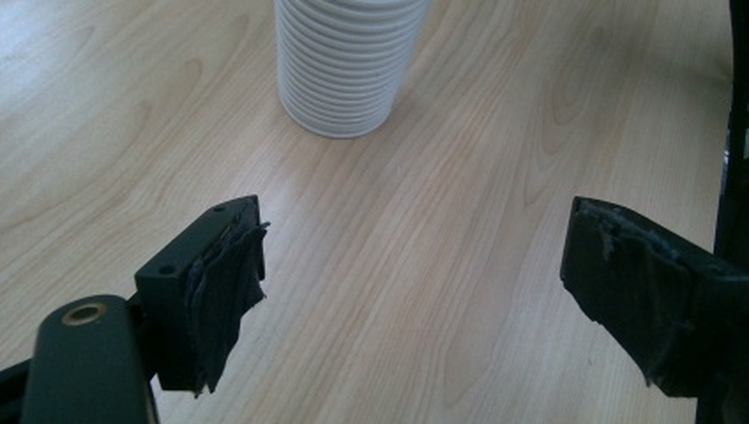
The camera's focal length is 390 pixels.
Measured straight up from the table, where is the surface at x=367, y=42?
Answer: 7.3 centimeters
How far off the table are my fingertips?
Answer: 9.2 centimeters
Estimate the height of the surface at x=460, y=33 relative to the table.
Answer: 0.0 centimeters
